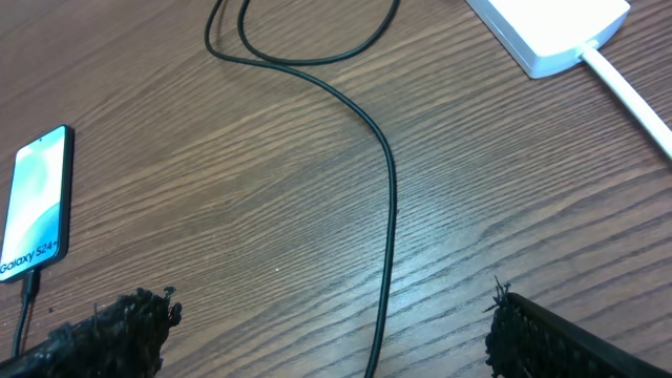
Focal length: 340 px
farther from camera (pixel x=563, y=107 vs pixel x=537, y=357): pixel x=563, y=107
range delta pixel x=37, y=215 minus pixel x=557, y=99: 11 centimeters
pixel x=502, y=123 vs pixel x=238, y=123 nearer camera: pixel x=502, y=123
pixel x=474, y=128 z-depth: 23 centimeters
